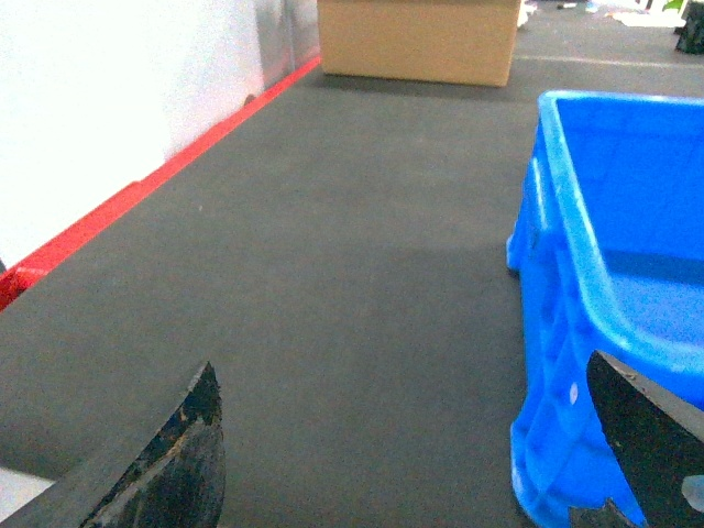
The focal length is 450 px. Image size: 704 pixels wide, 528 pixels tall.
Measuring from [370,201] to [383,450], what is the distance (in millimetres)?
369

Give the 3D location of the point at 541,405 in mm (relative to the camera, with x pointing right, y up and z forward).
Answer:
(106, -77, 260)

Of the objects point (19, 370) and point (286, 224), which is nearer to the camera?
point (19, 370)

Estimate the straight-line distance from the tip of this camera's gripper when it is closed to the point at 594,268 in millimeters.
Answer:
150

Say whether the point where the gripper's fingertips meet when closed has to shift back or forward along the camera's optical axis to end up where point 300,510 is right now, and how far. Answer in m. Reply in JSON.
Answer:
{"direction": "forward", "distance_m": 0.190}

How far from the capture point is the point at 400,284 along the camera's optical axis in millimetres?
464

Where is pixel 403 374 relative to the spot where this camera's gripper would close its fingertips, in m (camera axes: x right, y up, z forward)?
(0.026, -0.062, 0.272)

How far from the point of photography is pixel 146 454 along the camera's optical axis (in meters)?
0.074

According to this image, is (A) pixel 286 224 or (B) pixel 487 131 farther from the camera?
(B) pixel 487 131

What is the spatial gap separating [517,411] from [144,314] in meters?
0.352

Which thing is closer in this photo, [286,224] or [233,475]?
[233,475]

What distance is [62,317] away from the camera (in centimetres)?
43.2

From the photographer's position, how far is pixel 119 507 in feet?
0.214

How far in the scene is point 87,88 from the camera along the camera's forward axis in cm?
57.6

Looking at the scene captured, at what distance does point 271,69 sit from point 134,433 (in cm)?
112.4

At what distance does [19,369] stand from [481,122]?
80.6cm

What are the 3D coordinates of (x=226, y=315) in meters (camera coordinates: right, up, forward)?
(-0.132, -0.040, 0.431)

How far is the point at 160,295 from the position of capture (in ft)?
1.499

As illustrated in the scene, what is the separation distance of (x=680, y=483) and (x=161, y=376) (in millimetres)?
376

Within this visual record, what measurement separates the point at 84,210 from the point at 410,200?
1.452 feet

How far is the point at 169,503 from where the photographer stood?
0.239ft

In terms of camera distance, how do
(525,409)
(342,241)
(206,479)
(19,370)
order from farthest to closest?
(342,241) → (19,370) → (525,409) → (206,479)

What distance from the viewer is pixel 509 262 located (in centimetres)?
47.7

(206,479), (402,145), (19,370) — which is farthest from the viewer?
(402,145)

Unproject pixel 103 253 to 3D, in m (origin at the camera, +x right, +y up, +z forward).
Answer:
(-0.301, 0.024, 0.517)

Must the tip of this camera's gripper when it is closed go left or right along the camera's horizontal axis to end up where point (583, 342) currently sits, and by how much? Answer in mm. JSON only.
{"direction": "right", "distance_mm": 91}

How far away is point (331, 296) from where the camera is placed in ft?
1.478
